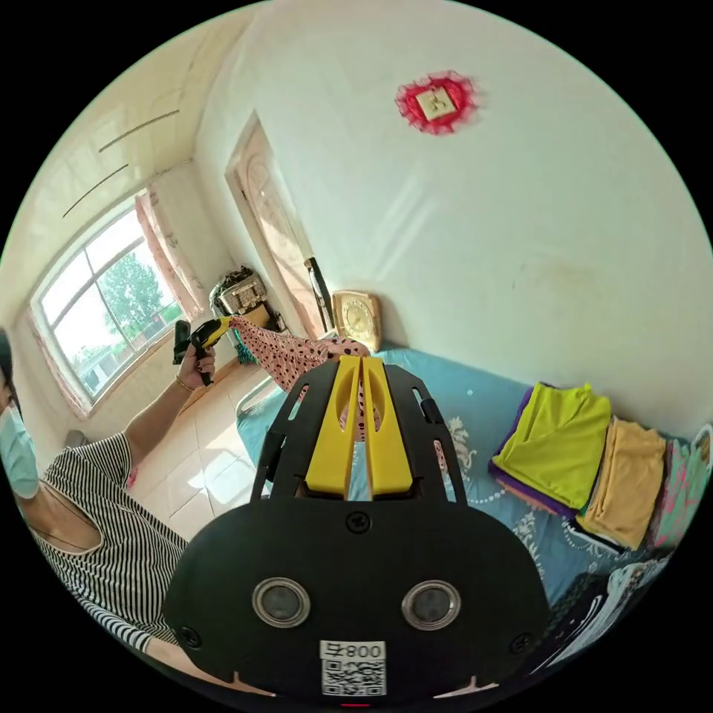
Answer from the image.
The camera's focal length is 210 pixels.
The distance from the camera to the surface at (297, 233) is 1.34 meters.
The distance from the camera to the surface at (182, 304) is 2.19 meters.
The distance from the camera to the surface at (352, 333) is 1.35 meters.
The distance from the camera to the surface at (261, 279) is 2.16 meters.
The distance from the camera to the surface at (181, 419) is 2.44 meters.
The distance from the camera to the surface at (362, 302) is 1.14 meters.
